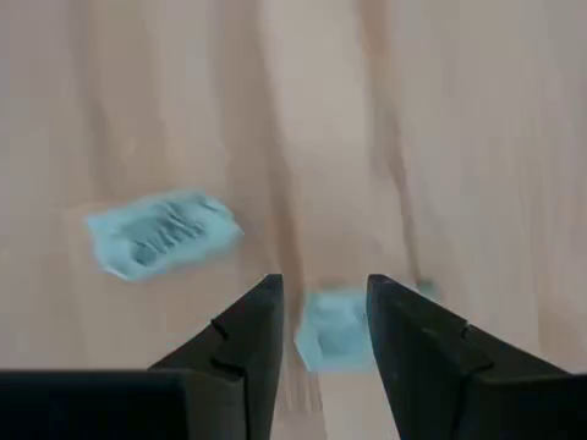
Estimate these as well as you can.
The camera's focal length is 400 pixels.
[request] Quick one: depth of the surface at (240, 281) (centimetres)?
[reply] Maybe 16.1cm.
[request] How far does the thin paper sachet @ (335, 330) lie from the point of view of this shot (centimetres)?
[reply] It's 15.8cm away.
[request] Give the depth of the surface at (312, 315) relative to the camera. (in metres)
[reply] It's about 0.159m away.
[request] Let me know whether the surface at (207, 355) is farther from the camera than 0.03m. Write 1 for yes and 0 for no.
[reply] 1
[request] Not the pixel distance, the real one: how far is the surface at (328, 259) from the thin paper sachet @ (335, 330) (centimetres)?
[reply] That's roughly 2.8cm.
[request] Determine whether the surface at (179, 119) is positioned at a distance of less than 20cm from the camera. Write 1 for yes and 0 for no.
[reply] 1
